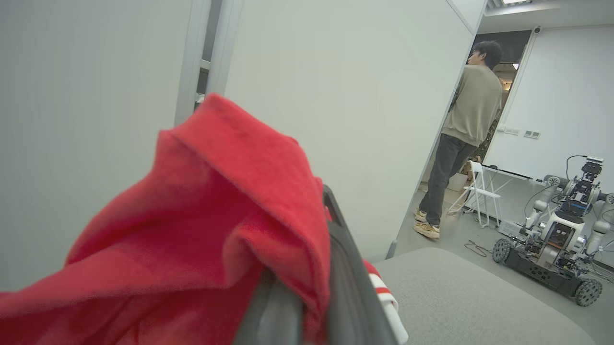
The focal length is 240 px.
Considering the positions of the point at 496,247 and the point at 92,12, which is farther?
the point at 496,247

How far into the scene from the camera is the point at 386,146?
89.8 centimetres

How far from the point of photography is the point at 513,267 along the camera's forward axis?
5.610 feet

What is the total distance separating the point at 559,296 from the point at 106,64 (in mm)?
2558

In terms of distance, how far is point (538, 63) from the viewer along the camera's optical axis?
2.614 m

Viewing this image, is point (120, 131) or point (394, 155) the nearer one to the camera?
point (120, 131)

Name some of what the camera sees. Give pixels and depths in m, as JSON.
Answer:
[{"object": "wall plates", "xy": [532, 133], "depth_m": 2.635}]

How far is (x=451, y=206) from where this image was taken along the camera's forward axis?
308.4 centimetres

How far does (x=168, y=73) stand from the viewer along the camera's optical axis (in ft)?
1.482

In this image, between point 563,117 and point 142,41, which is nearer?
point 142,41

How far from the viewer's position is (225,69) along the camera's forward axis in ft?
1.641

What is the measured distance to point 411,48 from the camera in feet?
2.613

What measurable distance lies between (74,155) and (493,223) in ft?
12.035

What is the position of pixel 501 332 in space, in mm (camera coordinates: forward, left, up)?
(477, -415, -343)

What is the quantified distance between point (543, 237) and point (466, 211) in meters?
1.569

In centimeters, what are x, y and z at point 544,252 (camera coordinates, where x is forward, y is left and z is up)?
(158.5, -168.4, -56.9)

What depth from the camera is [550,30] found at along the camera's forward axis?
2516mm

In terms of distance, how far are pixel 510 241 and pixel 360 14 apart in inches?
79.80
